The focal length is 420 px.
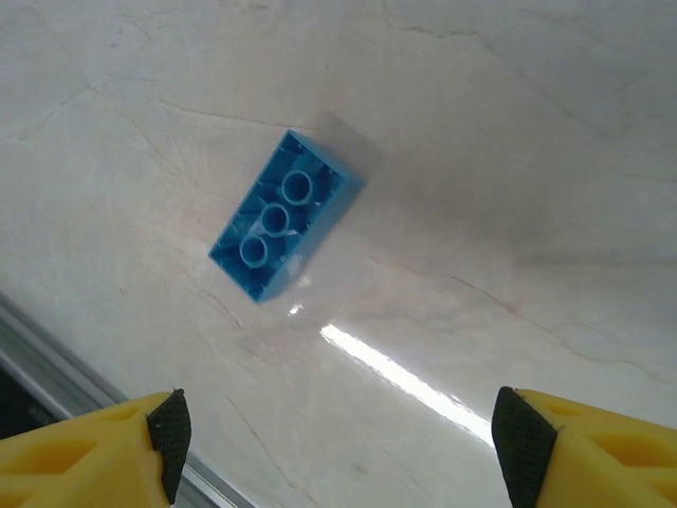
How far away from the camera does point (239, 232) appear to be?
174 mm

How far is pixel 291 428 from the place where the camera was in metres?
0.197

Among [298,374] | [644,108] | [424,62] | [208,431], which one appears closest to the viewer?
[644,108]

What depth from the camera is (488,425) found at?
0.164 m

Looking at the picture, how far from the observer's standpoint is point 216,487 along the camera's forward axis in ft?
0.716

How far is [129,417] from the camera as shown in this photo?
0.076 metres

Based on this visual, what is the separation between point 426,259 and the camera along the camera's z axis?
16.6cm

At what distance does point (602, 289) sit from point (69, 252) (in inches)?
10.52

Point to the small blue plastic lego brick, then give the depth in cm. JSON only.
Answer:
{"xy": [287, 217], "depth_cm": 16.2}

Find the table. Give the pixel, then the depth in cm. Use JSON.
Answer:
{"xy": [508, 159], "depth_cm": 15.2}

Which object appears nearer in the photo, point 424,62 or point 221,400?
point 424,62

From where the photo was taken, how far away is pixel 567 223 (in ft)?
0.482

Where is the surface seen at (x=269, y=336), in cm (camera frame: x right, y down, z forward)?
(-3.0, 3.8, 19.6)

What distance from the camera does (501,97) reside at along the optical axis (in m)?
0.150

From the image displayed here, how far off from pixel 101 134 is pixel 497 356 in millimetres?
225

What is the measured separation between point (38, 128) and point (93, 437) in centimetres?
24.0

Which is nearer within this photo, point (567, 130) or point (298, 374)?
point (567, 130)

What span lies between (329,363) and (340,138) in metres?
0.098

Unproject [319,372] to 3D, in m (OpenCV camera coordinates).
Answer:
(-0.006, 0.053, 0.188)
